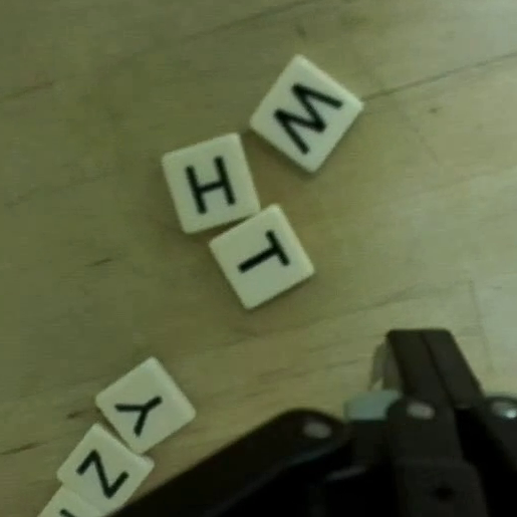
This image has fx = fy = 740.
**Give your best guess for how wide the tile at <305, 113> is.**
The tile at <305, 113>: about 1.9 centimetres.

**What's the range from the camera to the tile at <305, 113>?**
16.2 centimetres.

